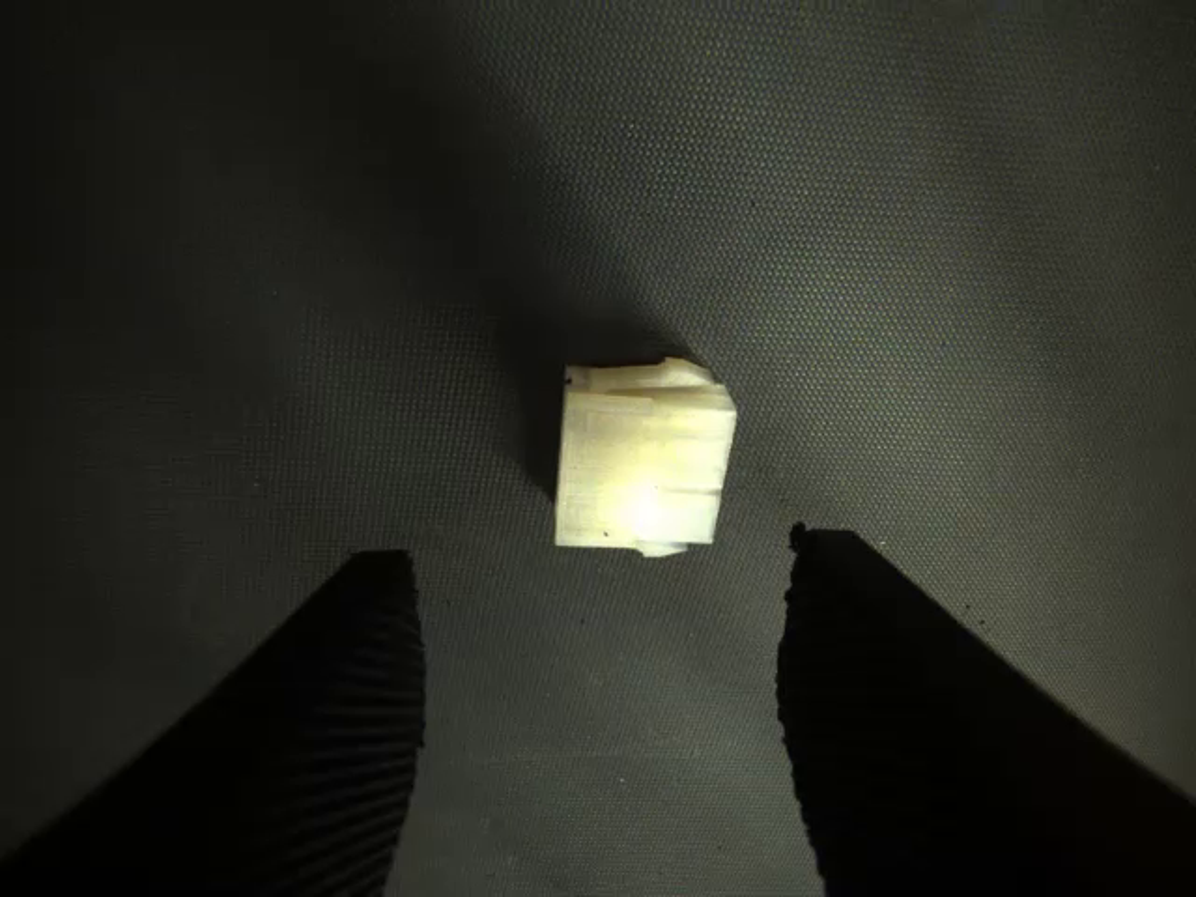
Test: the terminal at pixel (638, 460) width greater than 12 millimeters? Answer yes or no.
Yes.

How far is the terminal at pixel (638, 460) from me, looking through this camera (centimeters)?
15.7

